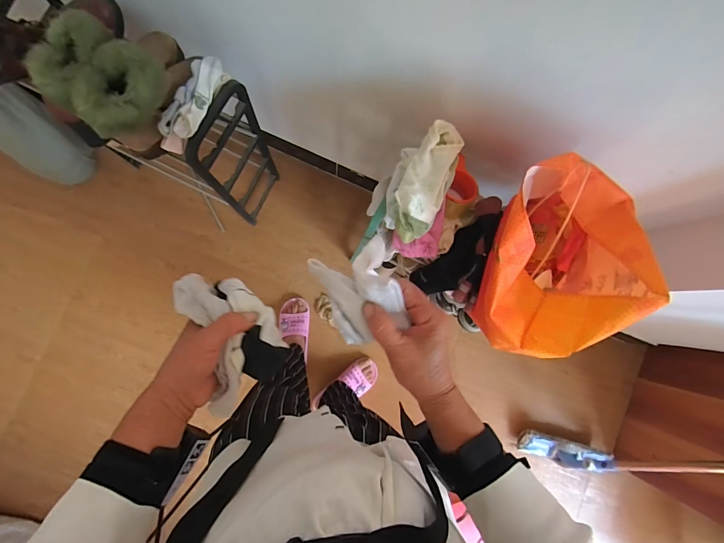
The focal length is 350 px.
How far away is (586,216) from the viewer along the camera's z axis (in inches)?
21.78

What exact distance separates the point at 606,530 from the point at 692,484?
16.94 inches

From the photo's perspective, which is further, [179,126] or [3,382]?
[3,382]

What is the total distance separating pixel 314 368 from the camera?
1.098m

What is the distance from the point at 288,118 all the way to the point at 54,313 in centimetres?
94.8

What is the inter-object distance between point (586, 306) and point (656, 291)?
3.68 inches

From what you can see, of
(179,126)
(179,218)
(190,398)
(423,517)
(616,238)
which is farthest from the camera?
(179,218)

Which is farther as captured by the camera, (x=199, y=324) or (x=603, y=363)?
(x=603, y=363)

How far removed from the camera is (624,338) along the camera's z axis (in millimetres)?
1148

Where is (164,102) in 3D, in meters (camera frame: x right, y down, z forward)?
(-0.339, -0.290, 0.604)

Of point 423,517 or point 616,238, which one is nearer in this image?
point 423,517

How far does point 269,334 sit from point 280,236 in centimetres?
86.8

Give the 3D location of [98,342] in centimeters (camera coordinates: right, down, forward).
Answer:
(-83.8, 22.6, 111.9)

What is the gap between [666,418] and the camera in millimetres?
1082

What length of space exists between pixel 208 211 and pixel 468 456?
1092 mm

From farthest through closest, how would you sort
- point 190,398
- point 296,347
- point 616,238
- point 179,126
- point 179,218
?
point 179,218
point 296,347
point 179,126
point 616,238
point 190,398

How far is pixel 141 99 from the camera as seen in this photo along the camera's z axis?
543 millimetres

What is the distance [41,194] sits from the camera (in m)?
1.122

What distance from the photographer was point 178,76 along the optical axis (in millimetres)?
616

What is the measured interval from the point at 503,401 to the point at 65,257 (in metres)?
1.494

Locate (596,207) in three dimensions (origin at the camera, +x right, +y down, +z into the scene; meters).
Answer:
(0.361, -0.099, 0.542)

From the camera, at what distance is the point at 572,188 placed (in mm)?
542

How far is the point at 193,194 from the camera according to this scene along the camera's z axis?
115.5cm
